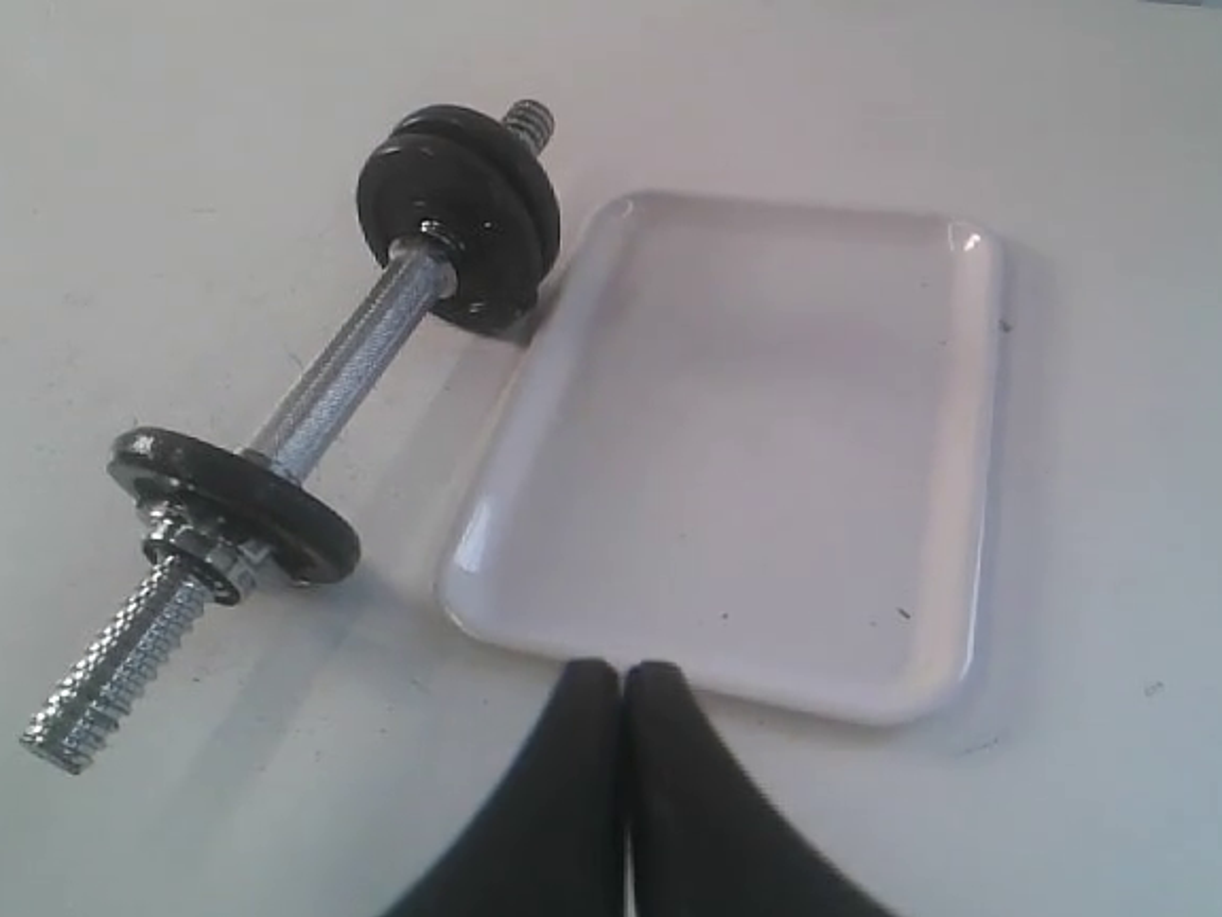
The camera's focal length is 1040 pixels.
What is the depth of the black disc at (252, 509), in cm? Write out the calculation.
Real size ~ 9.3 cm
Edge pixels: (115, 440), (356, 561)
Apparent size = sqrt((356 - 115)**2 + (561 - 440)**2) = 270 px
Depth = focal length * real size / apparent size = 1040 * 9.3 / 270 = 35.8 cm
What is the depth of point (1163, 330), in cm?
48.3
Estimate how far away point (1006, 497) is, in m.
0.43
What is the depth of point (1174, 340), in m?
0.48
